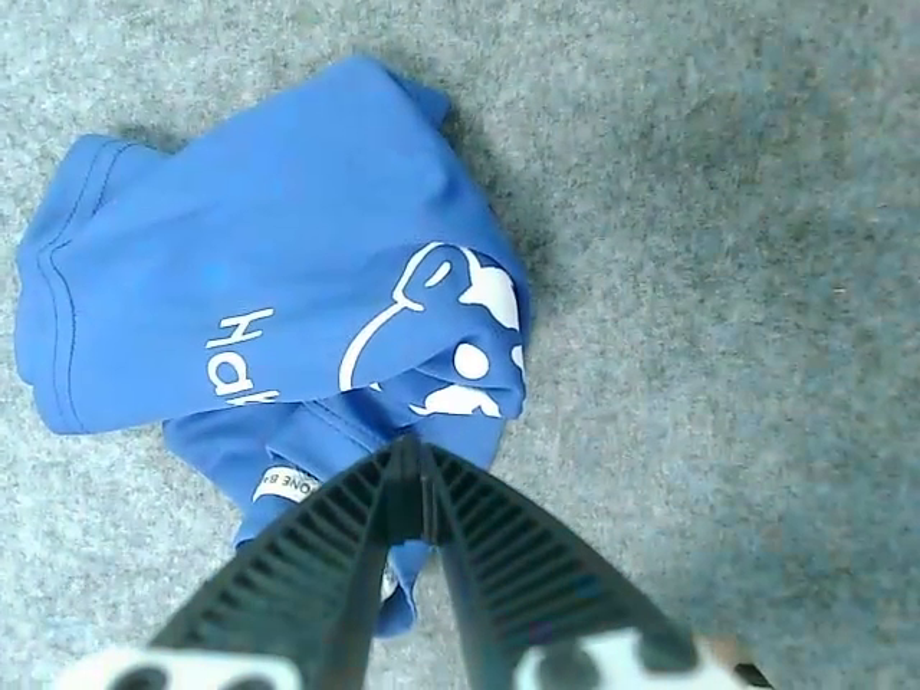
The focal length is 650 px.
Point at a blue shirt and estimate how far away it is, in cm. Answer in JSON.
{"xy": [275, 275], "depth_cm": 21.3}
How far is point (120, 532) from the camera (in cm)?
27.8
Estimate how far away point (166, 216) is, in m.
0.219
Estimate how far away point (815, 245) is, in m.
0.228
